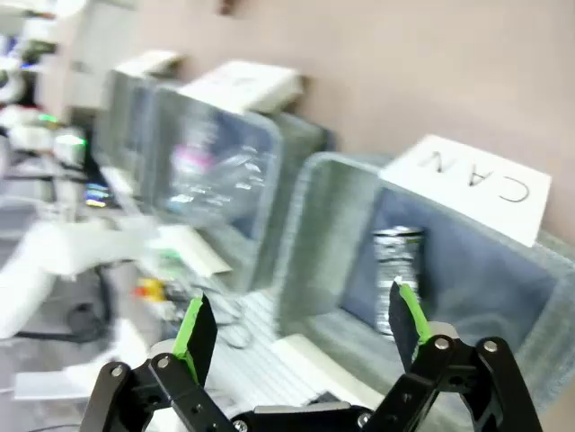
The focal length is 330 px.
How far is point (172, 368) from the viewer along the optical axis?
9.2 centimetres

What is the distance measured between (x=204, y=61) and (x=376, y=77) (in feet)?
1.13

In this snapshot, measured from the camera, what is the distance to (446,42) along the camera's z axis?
285mm

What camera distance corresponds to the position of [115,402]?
0.256 ft

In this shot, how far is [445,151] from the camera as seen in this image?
0.26 metres

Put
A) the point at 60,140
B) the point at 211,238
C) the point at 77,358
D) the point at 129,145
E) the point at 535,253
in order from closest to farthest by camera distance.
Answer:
the point at 535,253 → the point at 211,238 → the point at 129,145 → the point at 60,140 → the point at 77,358

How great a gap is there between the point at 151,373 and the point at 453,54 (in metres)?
0.37

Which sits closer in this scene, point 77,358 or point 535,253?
point 535,253

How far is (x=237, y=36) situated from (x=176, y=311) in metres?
0.74

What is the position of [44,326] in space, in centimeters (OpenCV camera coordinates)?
(-270.3, 116.1, 280.5)

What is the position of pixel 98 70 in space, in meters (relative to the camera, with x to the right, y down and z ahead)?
(-1.540, -1.227, 2.165)

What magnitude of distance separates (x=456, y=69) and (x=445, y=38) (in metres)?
0.04

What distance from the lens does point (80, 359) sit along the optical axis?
8.909 feet

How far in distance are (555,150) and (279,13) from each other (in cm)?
40.5

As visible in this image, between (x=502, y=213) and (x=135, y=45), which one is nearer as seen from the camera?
(x=502, y=213)

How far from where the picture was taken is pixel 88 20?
6.463 feet

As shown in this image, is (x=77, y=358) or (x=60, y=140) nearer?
(x=60, y=140)

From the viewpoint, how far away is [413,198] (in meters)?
0.32

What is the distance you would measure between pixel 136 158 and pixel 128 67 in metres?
0.21

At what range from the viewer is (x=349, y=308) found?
39.0cm

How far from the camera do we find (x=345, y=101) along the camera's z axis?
37.4 centimetres

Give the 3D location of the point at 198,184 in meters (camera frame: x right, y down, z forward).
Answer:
(-0.149, -0.063, 0.533)

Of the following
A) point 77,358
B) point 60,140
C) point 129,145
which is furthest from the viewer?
point 77,358
